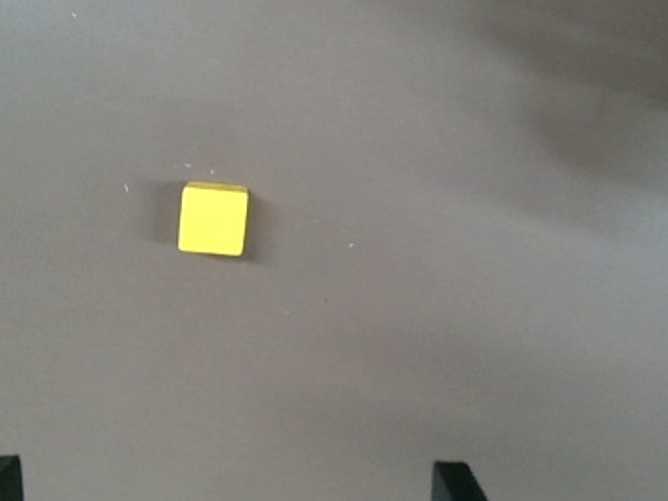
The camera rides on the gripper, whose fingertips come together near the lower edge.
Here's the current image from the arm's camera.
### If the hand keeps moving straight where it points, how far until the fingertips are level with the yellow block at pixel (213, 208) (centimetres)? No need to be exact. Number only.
38

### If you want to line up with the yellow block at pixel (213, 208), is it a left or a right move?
left

